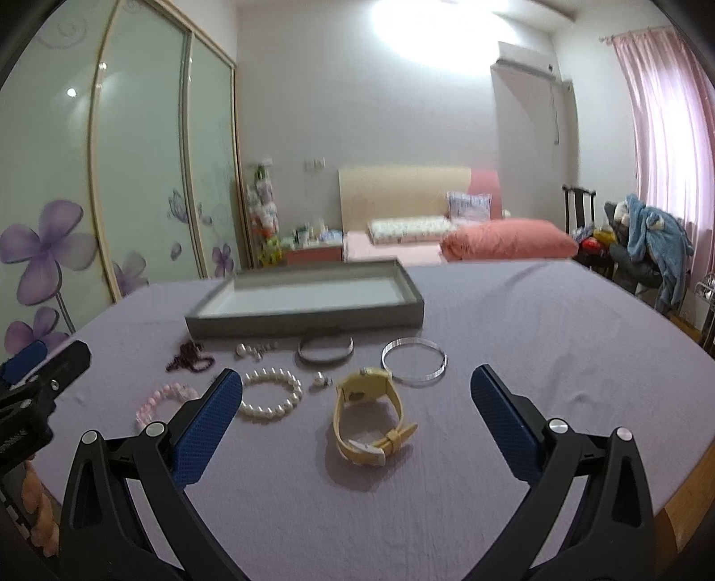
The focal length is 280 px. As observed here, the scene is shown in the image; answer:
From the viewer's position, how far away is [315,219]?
2.311 metres

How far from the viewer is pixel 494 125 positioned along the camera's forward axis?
6.726 feet

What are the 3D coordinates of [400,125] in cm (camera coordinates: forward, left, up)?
(207.2, -37.3, 143.3)

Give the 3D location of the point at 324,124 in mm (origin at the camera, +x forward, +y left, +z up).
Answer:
(2056, 280, 1421)

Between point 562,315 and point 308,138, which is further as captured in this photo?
point 308,138

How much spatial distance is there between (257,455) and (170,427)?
0.452 ft

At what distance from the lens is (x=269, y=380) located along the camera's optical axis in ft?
0.836

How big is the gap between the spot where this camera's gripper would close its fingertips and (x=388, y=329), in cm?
20.9

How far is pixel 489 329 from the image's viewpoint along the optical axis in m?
0.311

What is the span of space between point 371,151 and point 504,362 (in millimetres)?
2286

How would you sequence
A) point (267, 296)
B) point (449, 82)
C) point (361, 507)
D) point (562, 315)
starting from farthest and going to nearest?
point (449, 82) > point (267, 296) > point (562, 315) > point (361, 507)

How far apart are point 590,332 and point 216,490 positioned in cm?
44.0

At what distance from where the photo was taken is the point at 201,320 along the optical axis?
329 millimetres

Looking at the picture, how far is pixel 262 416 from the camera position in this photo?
0.680 feet

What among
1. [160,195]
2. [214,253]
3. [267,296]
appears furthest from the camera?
[214,253]

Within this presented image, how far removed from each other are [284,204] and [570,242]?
7.159 feet

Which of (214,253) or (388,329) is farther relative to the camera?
(214,253)

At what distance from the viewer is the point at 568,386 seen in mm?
197

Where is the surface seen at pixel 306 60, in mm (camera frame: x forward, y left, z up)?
(1806, 454, 2071)

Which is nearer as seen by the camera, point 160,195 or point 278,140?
point 160,195

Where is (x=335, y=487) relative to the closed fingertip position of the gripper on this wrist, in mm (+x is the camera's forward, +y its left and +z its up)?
(17, 15, -92)

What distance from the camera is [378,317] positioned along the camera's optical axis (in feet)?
1.091

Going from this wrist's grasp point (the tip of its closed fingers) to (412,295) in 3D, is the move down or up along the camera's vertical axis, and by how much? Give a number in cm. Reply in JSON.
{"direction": "up", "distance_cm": 2.9}

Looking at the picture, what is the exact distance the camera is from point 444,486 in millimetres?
138

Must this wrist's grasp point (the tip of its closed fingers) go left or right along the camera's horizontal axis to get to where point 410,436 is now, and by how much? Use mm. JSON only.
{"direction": "right", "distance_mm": 39}

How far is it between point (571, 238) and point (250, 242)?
2.412 metres

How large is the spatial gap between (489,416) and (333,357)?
218 mm
